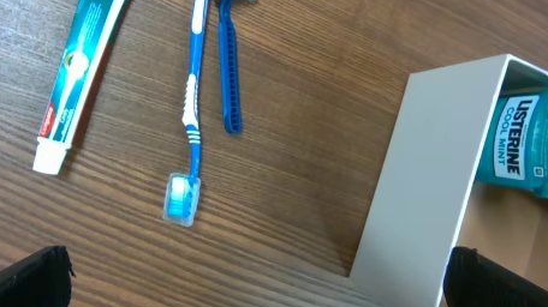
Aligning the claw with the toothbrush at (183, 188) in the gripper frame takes 0.055 m to the left and 0.091 m down.
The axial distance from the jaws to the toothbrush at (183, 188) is 0.163 m.
